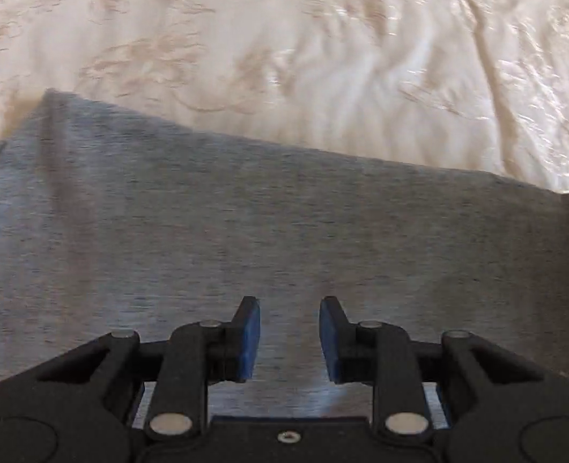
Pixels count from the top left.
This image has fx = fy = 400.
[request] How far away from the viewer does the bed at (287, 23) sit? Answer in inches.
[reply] 11.9 inches
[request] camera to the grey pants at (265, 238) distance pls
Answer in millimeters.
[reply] 230 millimeters
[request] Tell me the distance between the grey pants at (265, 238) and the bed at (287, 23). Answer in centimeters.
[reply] 19.3 centimeters
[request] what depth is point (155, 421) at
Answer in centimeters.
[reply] 6.2 centimeters
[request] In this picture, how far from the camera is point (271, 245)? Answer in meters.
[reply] 0.230 meters
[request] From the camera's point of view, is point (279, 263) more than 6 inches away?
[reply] yes
